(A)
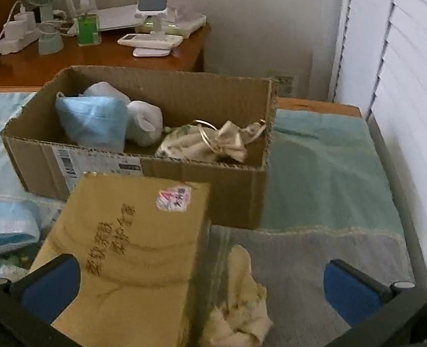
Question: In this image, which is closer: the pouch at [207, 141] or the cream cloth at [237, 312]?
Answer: cream cloth

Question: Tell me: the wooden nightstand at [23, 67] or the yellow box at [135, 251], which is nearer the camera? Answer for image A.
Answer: yellow box

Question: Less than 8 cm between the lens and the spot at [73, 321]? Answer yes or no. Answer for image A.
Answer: no

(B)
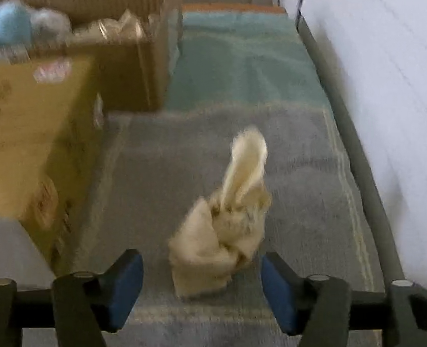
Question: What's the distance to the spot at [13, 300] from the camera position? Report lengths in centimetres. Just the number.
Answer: 7.9

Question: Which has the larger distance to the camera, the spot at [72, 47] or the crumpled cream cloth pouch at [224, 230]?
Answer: spot at [72, 47]

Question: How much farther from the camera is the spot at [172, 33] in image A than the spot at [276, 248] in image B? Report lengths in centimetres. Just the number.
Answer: 60.6

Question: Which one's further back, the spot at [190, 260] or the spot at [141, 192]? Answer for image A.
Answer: spot at [141, 192]

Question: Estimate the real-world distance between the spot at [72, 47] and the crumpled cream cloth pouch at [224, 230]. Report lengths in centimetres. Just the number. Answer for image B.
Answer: 16.2

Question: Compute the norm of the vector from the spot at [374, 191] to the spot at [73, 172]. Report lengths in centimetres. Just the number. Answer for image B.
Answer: 18.4

